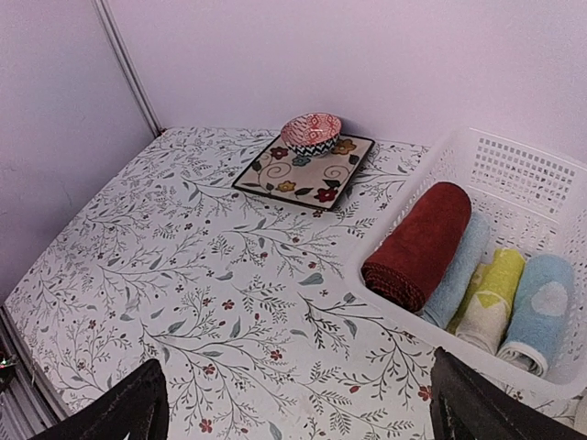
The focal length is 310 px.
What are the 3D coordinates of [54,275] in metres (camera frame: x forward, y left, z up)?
(0.533, 0.522, -0.126)

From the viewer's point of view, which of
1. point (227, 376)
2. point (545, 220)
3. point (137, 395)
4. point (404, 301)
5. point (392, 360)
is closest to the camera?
point (137, 395)

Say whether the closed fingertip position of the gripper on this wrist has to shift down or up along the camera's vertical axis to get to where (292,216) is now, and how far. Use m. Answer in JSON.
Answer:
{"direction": "up", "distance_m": 0.054}

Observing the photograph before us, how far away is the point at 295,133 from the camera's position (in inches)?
24.00

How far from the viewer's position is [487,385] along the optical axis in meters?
0.07

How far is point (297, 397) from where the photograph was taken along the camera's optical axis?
0.31 metres

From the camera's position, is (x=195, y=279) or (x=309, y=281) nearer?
(x=309, y=281)

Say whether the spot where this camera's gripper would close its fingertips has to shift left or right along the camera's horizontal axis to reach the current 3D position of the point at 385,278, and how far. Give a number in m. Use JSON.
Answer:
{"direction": "right", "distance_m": 0.081}

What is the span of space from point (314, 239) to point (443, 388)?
384mm

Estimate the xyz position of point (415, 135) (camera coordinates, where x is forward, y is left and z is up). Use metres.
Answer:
(0.567, -0.235, 0.162)

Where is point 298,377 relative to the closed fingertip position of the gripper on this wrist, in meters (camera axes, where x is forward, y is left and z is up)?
(0.231, -0.003, -0.129)

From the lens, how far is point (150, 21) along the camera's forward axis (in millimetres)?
626

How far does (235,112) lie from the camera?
74.2 cm

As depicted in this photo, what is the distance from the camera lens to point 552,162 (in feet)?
1.14

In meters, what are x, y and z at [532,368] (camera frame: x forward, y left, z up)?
(0.219, -0.232, -0.148)

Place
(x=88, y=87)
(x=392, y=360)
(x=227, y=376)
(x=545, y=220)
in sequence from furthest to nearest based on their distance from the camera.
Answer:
(x=88, y=87) → (x=545, y=220) → (x=227, y=376) → (x=392, y=360)

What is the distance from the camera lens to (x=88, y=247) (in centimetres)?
57.4

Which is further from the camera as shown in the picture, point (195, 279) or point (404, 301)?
point (195, 279)

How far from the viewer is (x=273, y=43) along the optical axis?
55.8cm

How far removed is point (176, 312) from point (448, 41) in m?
0.60

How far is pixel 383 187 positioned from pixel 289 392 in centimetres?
35.5

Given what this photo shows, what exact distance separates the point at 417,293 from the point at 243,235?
0.32m

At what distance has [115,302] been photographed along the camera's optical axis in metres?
0.45

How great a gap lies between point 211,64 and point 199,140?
0.673 ft

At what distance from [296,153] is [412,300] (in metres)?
0.41

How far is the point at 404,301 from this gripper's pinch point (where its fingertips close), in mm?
197

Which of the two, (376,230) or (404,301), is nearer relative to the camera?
(404,301)
